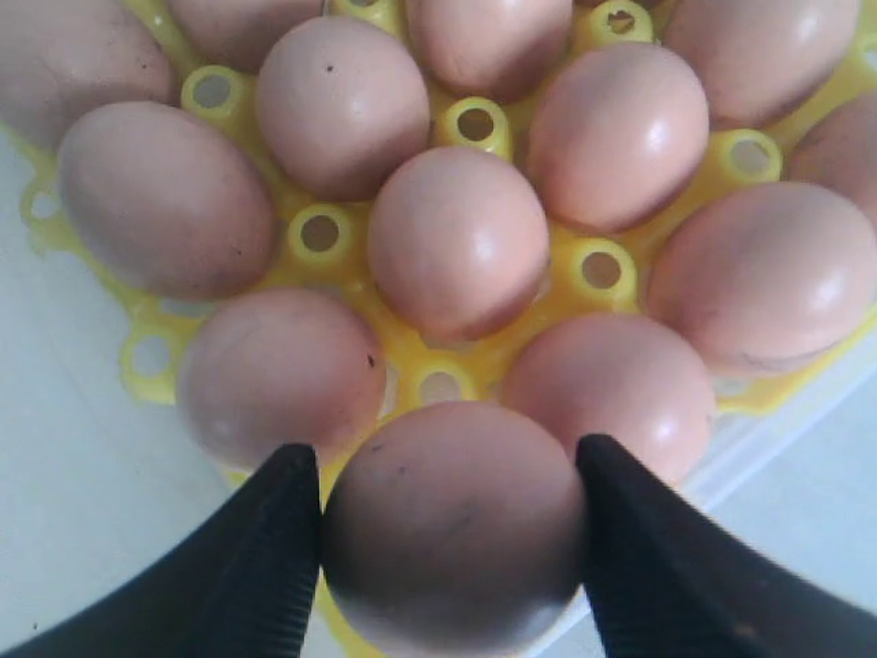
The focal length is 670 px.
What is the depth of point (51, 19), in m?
0.155
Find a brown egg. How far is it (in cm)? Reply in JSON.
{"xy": [455, 517], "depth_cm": 9.7}
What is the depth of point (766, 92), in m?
0.164
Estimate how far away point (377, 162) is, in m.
0.157
